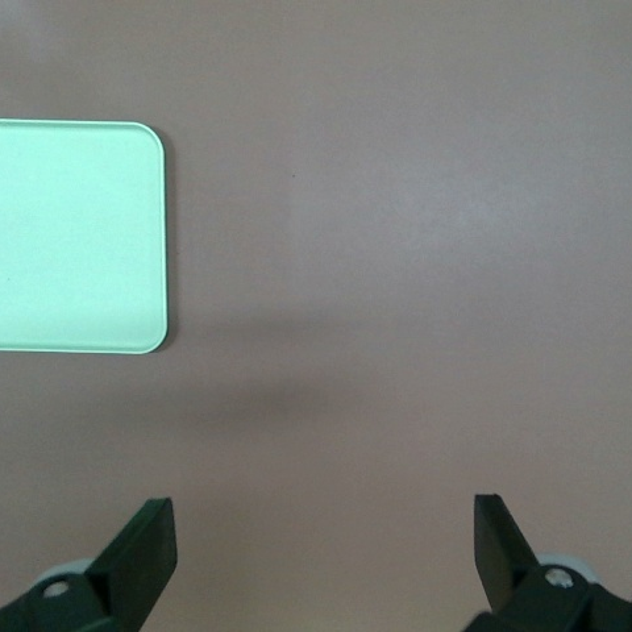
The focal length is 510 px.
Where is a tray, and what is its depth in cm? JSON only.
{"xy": [49, 207], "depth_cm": 58.6}
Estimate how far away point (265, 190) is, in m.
0.588
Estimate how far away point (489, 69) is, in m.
0.571
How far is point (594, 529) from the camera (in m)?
0.634
